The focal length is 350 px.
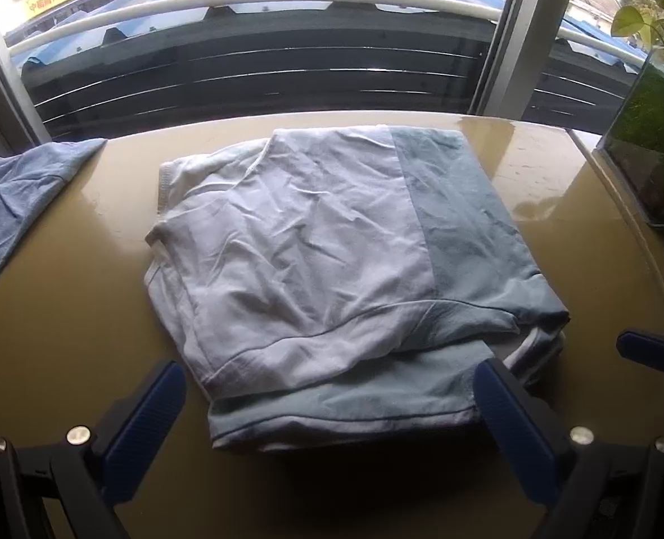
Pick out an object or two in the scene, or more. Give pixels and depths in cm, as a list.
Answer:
- folded two-tone garment [330,262]: 19.6 cm

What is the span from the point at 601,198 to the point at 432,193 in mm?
219

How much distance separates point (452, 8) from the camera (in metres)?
0.420

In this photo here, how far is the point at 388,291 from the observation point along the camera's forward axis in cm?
18.3

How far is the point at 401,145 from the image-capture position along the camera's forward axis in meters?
0.241

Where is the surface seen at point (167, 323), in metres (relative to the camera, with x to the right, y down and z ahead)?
(-0.097, 0.032, 0.186)

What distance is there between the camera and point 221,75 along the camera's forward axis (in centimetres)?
52.8

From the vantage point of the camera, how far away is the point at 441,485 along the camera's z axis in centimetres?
15.2

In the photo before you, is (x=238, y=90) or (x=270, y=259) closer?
(x=270, y=259)

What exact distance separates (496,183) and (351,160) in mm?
132

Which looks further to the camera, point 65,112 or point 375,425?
point 65,112

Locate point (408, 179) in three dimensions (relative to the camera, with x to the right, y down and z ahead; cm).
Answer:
(5.2, -6.1, 22.6)

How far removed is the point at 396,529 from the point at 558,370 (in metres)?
0.141

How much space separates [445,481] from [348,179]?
19.6cm

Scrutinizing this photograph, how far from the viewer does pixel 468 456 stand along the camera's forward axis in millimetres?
160

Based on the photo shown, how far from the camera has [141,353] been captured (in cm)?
18.2

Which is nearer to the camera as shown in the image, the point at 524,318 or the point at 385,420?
the point at 385,420

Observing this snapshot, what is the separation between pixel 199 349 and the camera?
15.3 cm
